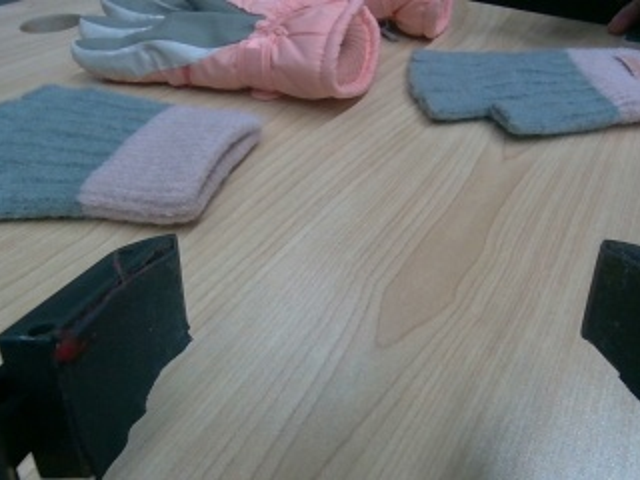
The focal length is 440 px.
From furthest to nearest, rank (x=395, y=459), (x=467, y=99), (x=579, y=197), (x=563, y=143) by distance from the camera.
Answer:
(x=467, y=99)
(x=563, y=143)
(x=579, y=197)
(x=395, y=459)

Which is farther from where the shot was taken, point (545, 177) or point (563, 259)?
point (545, 177)

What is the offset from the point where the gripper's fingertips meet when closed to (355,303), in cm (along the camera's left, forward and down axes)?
(0.3, 4.1, 1.5)

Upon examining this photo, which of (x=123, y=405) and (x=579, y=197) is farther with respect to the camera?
(x=579, y=197)

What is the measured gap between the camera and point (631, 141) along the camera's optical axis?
224mm

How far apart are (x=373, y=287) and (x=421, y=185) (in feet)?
0.220

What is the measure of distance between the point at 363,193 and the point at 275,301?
0.233 ft

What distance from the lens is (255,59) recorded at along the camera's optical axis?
243 millimetres

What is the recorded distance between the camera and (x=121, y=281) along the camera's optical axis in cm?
7.6

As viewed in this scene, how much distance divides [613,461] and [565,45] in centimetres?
31.4

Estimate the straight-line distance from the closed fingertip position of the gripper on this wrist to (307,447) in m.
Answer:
0.054

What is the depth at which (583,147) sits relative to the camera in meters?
0.221

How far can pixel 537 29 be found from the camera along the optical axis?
1.137 feet

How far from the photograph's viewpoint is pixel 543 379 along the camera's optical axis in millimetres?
130

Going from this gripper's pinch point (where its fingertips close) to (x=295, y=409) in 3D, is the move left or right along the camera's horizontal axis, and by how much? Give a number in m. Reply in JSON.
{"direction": "left", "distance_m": 0.023}

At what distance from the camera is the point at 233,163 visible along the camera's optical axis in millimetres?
210

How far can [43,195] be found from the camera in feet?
0.629

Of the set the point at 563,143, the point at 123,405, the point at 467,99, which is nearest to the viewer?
the point at 123,405

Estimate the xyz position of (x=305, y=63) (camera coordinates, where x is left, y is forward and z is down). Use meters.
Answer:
(0.008, 0.228, -0.093)

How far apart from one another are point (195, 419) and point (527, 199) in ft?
0.531

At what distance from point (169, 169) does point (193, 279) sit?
0.183 feet

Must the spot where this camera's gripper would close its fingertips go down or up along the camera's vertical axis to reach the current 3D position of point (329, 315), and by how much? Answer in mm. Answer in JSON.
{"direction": "down", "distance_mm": 19}

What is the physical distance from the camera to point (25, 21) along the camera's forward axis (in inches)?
15.18

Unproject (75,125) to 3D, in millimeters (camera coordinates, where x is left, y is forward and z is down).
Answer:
(126, 231, -60)

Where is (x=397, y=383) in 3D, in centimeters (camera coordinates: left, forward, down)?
(-2.4, 13.2, 4.4)

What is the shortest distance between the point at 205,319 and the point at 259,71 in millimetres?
153

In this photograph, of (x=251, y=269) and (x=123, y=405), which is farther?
(x=251, y=269)
